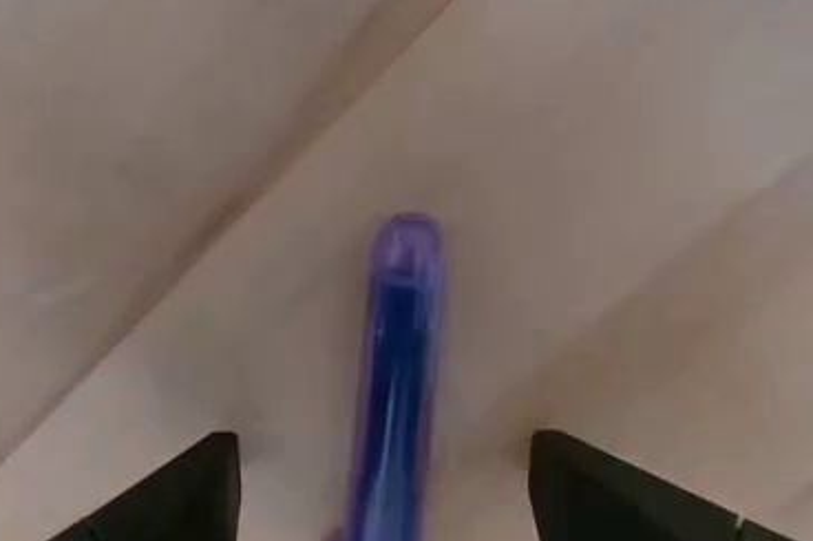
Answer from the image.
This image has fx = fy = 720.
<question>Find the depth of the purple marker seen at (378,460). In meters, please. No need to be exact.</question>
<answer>~0.11 m</answer>
